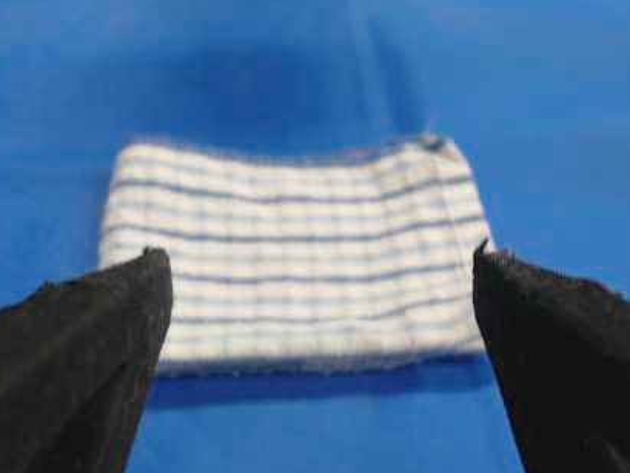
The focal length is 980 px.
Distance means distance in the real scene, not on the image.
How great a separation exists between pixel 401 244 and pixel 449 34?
0.198 m

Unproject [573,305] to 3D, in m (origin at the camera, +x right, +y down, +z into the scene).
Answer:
(0.032, 0.009, 0.123)

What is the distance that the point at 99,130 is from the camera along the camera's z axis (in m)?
0.542

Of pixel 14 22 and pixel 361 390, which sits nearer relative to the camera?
pixel 361 390

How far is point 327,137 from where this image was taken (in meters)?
0.540

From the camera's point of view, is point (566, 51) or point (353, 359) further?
point (566, 51)

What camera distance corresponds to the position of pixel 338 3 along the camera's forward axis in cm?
63.8

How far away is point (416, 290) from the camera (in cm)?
44.6

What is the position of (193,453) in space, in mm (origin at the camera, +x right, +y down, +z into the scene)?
(-49, 88, 396)

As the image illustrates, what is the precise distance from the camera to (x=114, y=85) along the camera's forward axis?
572 mm

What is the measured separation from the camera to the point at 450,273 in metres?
0.453

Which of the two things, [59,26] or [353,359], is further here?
[59,26]

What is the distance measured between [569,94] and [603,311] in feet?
1.563

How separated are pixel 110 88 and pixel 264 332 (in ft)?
0.713

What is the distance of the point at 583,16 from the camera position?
63.2 centimetres

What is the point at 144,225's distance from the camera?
0.467 m

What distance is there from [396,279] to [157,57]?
0.231 m

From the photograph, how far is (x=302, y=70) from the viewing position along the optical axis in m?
0.585

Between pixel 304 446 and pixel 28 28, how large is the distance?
1.153ft

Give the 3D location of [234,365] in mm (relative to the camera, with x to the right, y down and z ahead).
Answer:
(-34, 55, 417)

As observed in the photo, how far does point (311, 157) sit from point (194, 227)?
8.3cm
